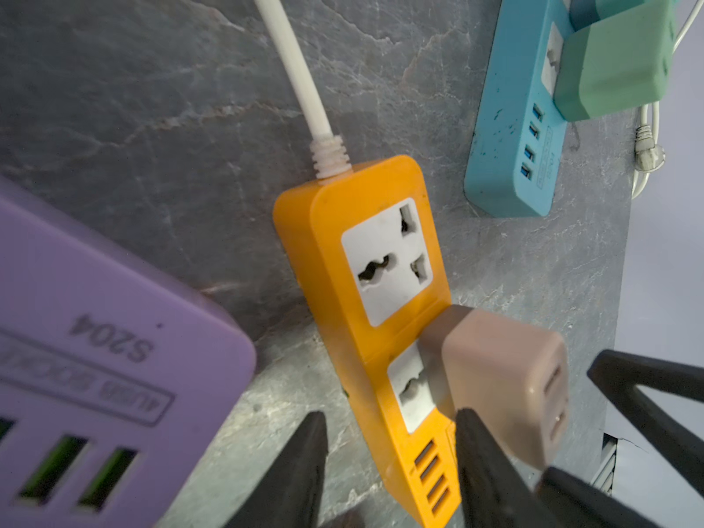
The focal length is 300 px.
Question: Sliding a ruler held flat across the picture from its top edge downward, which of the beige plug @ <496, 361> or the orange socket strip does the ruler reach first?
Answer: The orange socket strip

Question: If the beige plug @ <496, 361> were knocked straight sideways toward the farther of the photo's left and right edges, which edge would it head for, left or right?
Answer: Left

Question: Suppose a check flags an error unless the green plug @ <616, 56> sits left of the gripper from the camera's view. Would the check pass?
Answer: No

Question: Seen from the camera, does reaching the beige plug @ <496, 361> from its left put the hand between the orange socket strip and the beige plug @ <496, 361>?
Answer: Yes

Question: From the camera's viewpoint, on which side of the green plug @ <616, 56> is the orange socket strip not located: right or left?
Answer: Right

